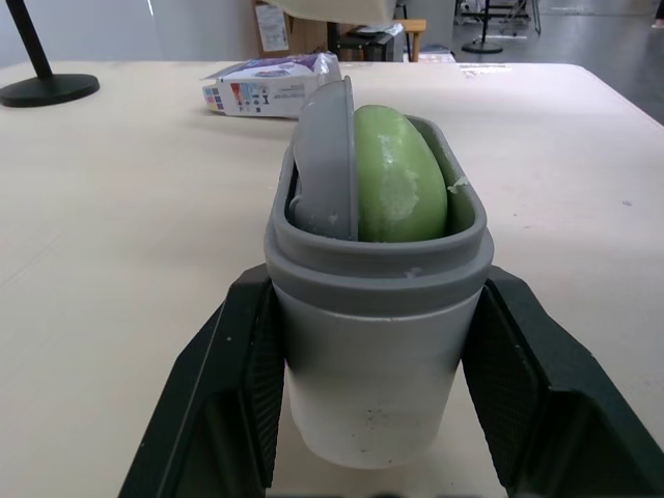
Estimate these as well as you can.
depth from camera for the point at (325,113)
76 millimeters
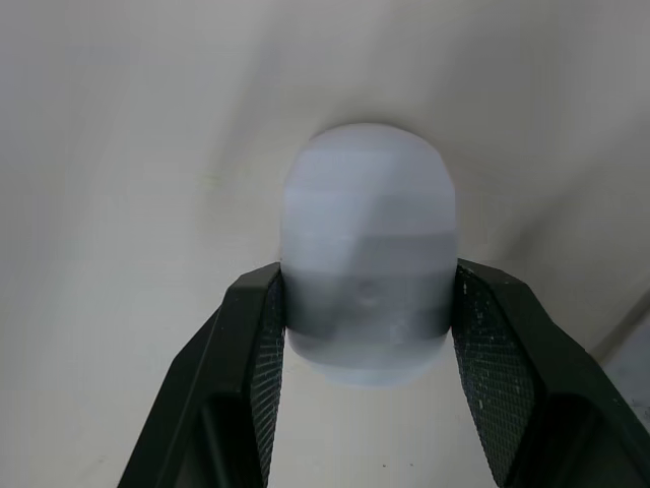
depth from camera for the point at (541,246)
102 millimeters
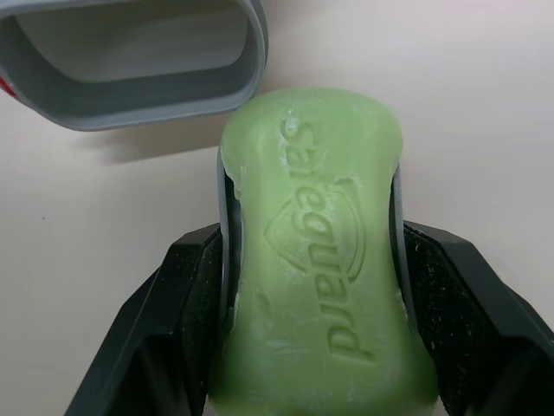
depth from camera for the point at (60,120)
84 millimeters
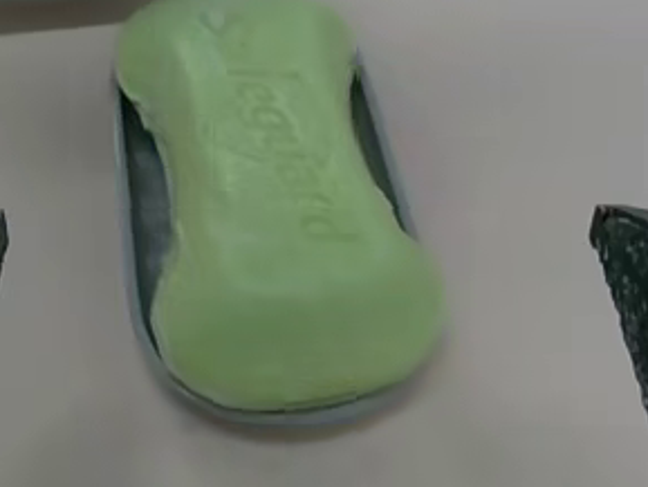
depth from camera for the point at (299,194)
145 millimeters
